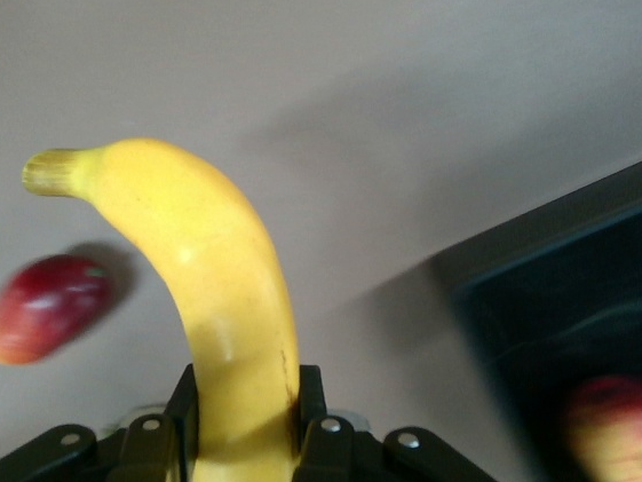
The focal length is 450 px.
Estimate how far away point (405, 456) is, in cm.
10.4
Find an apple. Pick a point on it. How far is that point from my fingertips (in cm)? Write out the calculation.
Where the fingertips would meet: at (251, 405), depth ≈ 16.4 cm
Apple: at (53, 298), depth ≈ 31.2 cm
Forward = object depth - fingertip depth = 31.2 - 16.4 = 14.8 cm
Right of the fingertips ≈ -15.0 cm
Down from the fingertips ≈ -1.9 cm
Total distance = √(forward² + right² + down²) = √(14.8² + (-15.0)² + (-1.9)²) = 21.2 cm
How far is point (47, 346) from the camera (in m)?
0.329
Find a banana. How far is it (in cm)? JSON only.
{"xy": [198, 229], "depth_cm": 13.0}
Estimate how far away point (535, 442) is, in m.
0.342
